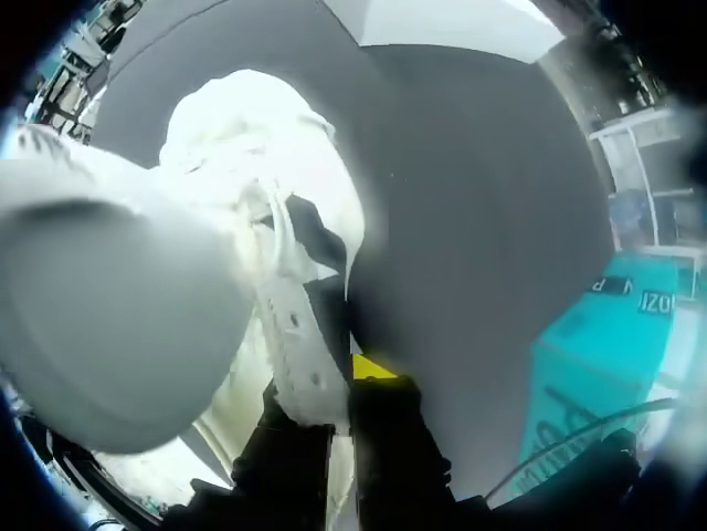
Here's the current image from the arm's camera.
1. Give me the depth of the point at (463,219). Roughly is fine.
166 mm
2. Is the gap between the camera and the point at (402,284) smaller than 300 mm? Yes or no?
yes
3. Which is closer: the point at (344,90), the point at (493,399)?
the point at (344,90)
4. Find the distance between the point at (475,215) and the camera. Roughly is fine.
167 mm
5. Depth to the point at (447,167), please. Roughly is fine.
163 mm
